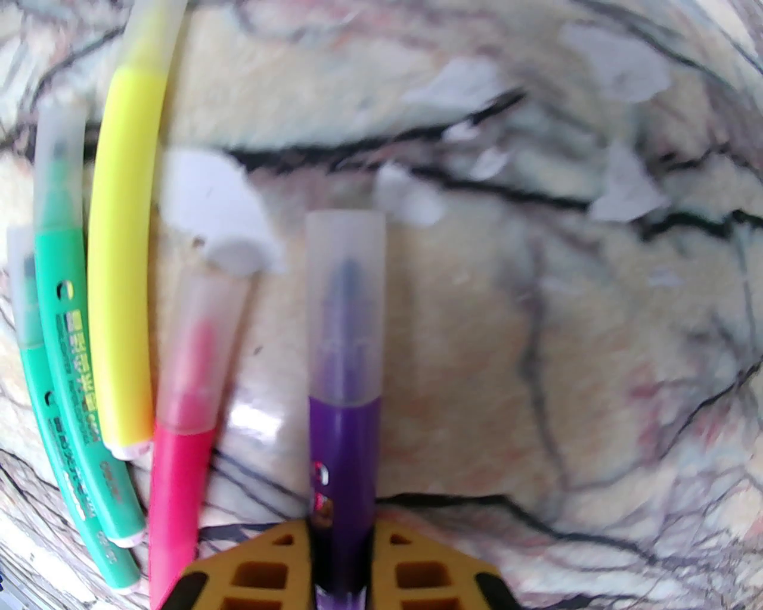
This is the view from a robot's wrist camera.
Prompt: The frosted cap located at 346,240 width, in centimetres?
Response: 1.4cm

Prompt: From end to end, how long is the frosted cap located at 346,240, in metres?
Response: 0.036m

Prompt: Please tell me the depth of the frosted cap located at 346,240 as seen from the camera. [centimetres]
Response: 7.1cm

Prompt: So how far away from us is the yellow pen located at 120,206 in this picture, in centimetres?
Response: 7.8cm

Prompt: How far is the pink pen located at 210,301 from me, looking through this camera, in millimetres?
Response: 83mm

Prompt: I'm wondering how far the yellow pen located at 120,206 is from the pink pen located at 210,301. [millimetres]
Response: 31mm

